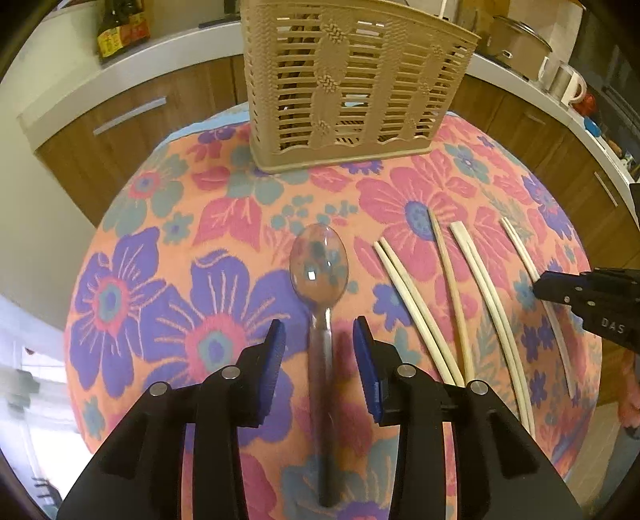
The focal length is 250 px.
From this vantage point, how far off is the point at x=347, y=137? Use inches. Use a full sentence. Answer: In camera coordinates, the point at x=347, y=137 has a depth of 7.1 inches.
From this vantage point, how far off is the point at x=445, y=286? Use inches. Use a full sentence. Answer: In camera coordinates, the point at x=445, y=286 has a depth of 6.2 inches.
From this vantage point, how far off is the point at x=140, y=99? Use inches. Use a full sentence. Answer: In camera coordinates, the point at x=140, y=99 has a depth of 9.0 inches.
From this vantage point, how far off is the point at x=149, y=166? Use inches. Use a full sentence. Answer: In camera coordinates, the point at x=149, y=166 has a depth of 7.5 inches.
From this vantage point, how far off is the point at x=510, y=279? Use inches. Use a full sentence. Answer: In camera coordinates, the point at x=510, y=279 has a depth of 6.5 inches.
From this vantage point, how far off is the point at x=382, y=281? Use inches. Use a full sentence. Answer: In camera coordinates, the point at x=382, y=281 has a depth of 6.1 inches.
